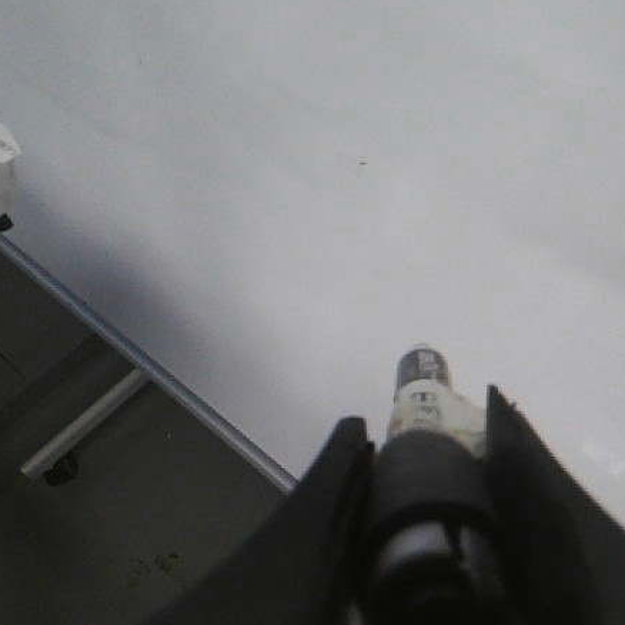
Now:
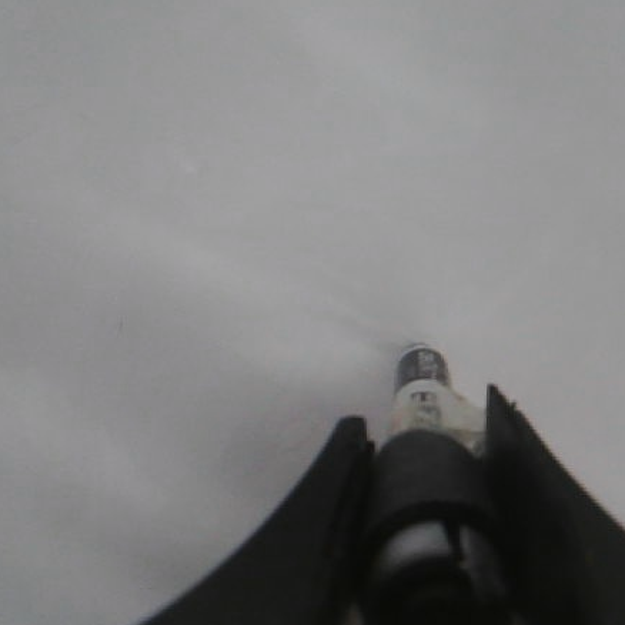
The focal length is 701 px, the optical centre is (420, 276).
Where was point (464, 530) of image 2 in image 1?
on the gripper
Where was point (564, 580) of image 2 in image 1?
on the gripper
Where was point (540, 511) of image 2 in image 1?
on the gripper
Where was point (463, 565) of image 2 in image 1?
on the gripper
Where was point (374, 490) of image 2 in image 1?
on the gripper
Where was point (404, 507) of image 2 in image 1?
on the gripper
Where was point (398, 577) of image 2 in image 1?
on the gripper
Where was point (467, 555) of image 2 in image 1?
on the gripper
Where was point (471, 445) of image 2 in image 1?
on the gripper
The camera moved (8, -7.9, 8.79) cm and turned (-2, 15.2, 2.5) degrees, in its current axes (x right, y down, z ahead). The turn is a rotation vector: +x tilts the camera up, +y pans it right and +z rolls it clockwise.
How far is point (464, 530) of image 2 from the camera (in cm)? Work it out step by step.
Match in image 1: it moves with the camera, so can't triangulate
Depth by eye ≈ 8.0 cm
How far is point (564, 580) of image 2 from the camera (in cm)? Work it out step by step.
Match in image 1: it moves with the camera, so can't triangulate
Depth by eye ≈ 7.0 cm
